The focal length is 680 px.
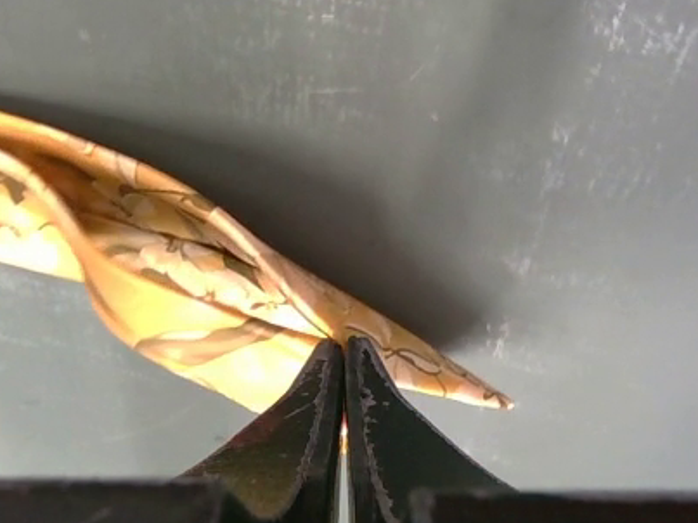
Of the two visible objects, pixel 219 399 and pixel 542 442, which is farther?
pixel 219 399

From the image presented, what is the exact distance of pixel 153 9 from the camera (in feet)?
0.49

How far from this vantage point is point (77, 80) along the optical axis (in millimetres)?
165

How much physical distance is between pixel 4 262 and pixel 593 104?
0.558ft

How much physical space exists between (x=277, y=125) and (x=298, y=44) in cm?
2.2

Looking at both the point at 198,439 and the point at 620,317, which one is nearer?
the point at 620,317

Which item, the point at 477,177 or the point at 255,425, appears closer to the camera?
the point at 255,425

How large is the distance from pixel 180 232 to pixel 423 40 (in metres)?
0.08

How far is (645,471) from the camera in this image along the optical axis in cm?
21.5

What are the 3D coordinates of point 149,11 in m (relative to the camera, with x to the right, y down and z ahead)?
(-0.044, -0.055, 0.149)

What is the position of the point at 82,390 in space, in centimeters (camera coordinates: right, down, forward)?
(-10.1, 4.9, 25.8)

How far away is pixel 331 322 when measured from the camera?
0.571 ft

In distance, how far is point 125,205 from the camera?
0.18 metres

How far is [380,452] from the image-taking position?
85mm

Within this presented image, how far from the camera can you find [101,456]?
0.947 feet

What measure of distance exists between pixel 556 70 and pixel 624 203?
0.04 m

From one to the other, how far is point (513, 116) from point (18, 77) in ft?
0.40

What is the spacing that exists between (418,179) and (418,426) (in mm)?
79

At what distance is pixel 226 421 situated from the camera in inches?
9.81

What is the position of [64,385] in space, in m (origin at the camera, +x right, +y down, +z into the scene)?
(-0.108, 0.047, 0.258)

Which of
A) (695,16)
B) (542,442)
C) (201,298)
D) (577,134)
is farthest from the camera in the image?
(542,442)

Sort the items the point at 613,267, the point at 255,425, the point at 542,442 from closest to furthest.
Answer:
1. the point at 255,425
2. the point at 613,267
3. the point at 542,442

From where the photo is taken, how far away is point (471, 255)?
0.17 metres
